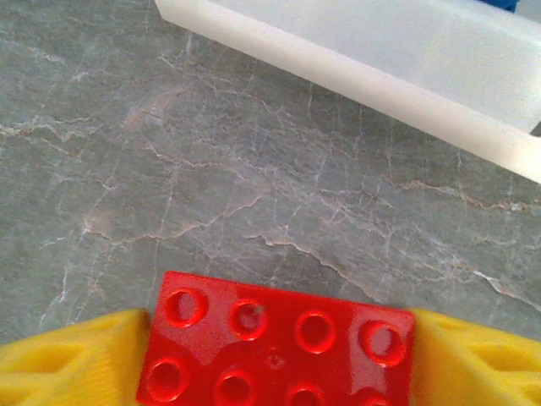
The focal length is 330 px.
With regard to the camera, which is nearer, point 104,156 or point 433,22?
point 433,22

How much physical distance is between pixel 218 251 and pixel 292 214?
26 mm

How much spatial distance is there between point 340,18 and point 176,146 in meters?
0.07

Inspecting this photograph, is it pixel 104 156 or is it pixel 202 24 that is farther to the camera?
pixel 104 156

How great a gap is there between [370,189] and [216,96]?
63 mm

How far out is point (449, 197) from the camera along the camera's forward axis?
105mm

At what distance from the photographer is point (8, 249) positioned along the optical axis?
10.9cm

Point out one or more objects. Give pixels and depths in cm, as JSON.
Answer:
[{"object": "red lego", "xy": [275, 347], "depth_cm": 7.7}]

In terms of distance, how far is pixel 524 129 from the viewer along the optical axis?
7.2 centimetres

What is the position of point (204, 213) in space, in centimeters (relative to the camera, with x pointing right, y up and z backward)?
(-2.3, -0.4, -10.8)

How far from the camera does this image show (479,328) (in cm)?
7.7

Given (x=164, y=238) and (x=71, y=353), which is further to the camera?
(x=164, y=238)

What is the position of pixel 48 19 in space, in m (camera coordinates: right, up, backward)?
(-0.091, 0.072, -0.132)

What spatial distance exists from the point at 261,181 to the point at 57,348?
0.228 feet

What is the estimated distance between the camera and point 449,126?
0.08 m

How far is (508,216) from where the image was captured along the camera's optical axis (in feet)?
0.34

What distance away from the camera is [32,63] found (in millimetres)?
127

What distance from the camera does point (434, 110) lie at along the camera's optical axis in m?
0.08
